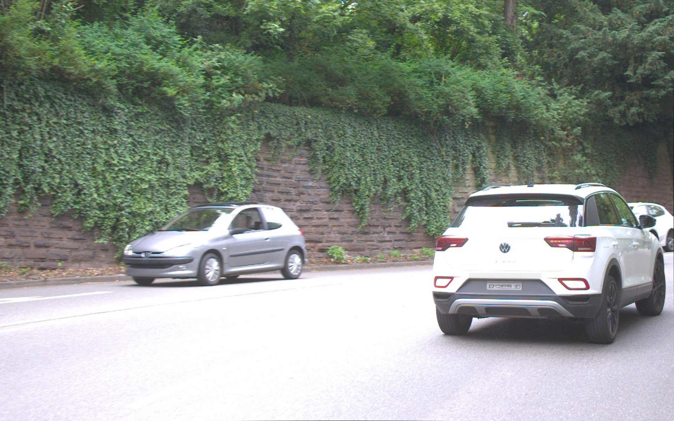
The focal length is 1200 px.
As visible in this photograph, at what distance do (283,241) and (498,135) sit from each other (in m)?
13.9

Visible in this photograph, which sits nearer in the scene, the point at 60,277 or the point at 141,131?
the point at 60,277

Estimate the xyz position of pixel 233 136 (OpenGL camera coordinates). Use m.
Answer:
(-2.21, 1.53, -26.32)

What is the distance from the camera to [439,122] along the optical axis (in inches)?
1263

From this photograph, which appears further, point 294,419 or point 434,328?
point 434,328

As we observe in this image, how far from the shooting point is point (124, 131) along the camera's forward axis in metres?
23.9

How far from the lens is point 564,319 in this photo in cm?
1092

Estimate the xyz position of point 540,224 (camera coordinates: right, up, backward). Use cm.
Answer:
(192, -17, -1120)

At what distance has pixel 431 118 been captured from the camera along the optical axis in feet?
105

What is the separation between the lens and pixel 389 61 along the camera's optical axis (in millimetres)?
32369

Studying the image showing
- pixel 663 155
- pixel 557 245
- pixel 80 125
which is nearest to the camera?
pixel 557 245

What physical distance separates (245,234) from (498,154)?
47.0 feet

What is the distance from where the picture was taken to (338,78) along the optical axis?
104 ft

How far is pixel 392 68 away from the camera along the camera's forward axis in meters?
32.7

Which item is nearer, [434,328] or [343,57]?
[434,328]

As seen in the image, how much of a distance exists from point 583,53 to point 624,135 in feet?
10.3

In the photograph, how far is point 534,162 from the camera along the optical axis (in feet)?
115

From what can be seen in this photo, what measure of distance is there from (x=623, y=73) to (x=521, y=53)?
5.45m

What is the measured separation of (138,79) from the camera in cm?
2452

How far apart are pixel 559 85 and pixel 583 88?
8.17 ft

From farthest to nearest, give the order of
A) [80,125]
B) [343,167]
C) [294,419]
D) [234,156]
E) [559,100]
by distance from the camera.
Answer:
[559,100] > [343,167] > [234,156] > [80,125] > [294,419]

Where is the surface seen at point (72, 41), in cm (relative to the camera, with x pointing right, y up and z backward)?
(-495, 310, -2274)

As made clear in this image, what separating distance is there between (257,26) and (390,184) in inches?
208
